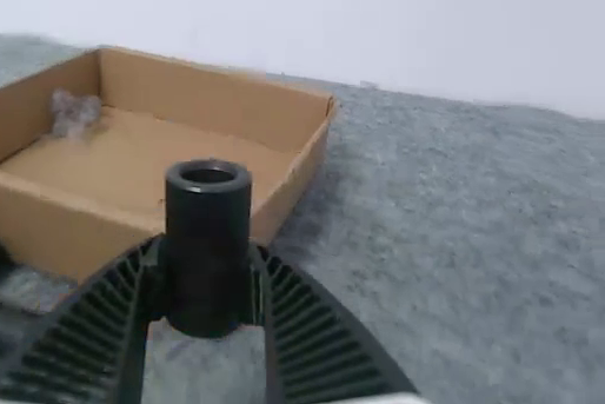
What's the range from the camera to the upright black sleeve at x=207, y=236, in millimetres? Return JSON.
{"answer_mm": 111}

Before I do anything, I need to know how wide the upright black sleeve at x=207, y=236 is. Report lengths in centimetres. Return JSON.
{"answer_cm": 2.0}

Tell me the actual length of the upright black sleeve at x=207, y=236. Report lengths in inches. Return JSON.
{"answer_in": 1.5}

